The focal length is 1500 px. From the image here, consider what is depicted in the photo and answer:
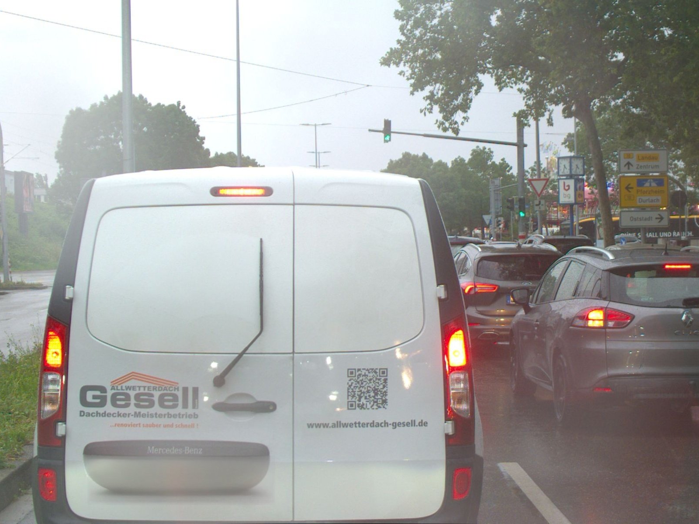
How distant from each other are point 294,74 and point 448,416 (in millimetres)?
1372

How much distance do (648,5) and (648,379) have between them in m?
27.4

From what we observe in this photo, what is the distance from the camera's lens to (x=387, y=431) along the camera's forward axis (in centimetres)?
551

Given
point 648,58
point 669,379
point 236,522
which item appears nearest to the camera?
point 236,522

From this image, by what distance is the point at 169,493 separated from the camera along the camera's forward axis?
17.9 ft

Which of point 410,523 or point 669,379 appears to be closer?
point 410,523

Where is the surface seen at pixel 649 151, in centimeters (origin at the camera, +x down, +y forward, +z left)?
(-319, 4351, -870)

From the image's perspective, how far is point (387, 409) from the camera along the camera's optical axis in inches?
216

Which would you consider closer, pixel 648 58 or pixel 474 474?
pixel 474 474

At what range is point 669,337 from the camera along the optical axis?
1137 cm

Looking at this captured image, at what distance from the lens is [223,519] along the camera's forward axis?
547 centimetres

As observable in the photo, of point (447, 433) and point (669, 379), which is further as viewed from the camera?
point (669, 379)

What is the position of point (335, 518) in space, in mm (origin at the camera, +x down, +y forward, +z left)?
(928, 5460, 52)

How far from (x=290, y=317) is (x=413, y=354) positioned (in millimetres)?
473

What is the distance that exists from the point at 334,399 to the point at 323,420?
86 mm

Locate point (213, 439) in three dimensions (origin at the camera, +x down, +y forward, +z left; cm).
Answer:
(65, 549, 50)

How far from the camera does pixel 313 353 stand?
216 inches

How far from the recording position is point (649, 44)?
3814 cm

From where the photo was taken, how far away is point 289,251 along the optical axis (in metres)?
5.50

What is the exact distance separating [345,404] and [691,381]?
21.0 ft

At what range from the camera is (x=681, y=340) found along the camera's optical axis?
11.4 meters

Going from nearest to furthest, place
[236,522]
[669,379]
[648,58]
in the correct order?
1. [236,522]
2. [669,379]
3. [648,58]

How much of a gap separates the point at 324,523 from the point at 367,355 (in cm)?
63
